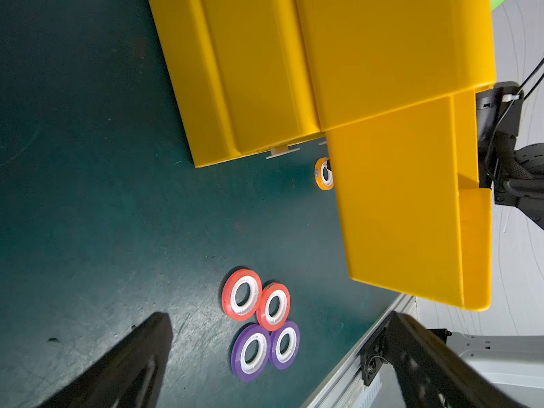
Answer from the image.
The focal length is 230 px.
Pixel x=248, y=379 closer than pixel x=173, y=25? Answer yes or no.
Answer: no
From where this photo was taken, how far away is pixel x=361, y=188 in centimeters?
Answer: roughly 12.3 cm
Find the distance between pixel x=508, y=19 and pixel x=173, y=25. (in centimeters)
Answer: roughly 78.8 cm
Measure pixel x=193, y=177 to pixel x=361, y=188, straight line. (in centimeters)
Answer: roughly 16.6 cm
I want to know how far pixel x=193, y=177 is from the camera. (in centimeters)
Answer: roughly 22.9 cm
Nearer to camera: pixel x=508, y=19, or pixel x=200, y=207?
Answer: pixel x=200, y=207
